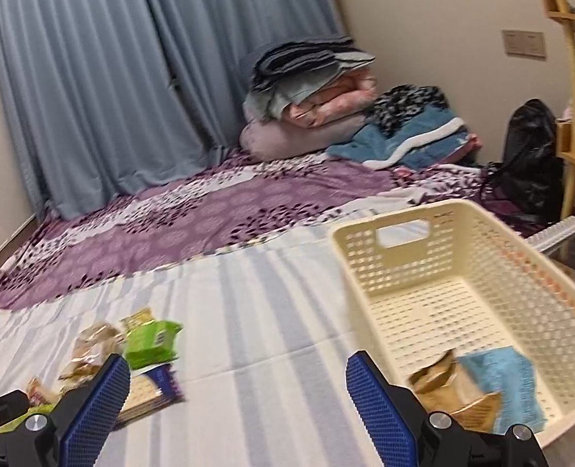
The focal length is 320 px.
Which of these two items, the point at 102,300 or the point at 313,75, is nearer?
the point at 102,300

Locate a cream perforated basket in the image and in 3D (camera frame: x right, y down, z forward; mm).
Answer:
[491, 311], at (249, 82, 317)

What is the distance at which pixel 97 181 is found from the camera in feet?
4.469

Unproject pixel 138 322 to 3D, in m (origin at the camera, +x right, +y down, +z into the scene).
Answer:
(-0.220, 0.130, 0.422)

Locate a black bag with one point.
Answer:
(532, 156)

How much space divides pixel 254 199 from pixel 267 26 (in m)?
1.146

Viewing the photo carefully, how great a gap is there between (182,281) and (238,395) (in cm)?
31.5

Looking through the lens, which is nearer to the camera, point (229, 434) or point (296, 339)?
point (229, 434)

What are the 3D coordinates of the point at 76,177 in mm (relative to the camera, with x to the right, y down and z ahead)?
(-1028, -312, 1321)

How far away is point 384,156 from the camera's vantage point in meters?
1.192

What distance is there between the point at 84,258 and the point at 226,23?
1386 millimetres

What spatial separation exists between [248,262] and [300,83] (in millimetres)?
973

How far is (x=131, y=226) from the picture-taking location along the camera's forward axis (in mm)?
1080

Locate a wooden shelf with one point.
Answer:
[574,84]

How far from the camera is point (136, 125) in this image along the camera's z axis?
4.524 ft

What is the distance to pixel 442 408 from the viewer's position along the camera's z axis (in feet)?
0.642

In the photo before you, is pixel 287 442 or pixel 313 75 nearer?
pixel 287 442

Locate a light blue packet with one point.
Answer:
(509, 392)

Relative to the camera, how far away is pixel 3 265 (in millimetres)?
920

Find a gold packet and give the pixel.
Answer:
(453,390)

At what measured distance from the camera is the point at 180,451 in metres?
0.235

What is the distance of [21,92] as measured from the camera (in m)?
1.066
